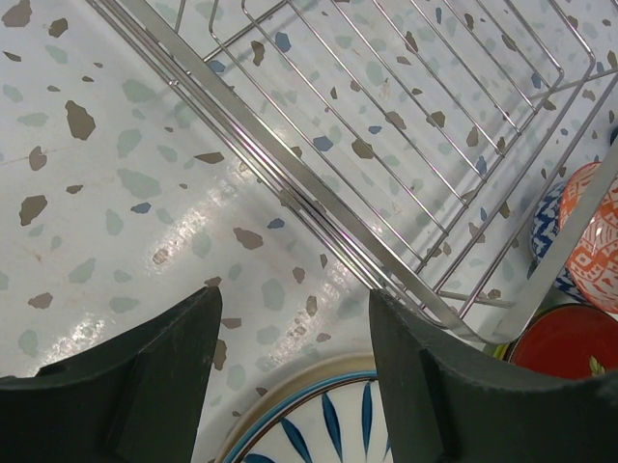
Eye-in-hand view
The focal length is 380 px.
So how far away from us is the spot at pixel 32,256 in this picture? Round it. 21cm
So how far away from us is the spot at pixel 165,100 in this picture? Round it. 24cm
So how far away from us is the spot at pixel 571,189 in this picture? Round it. 27cm
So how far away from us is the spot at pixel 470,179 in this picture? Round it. 32cm
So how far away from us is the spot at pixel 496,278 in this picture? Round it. 31cm
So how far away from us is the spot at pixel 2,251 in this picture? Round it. 20cm
